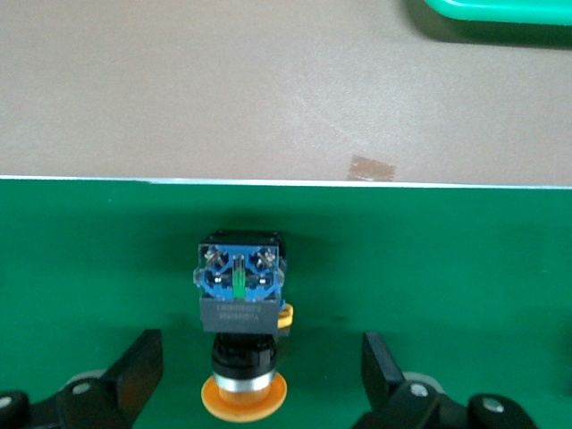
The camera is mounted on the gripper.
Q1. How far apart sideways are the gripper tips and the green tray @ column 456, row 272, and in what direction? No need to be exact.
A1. 0.09 metres right

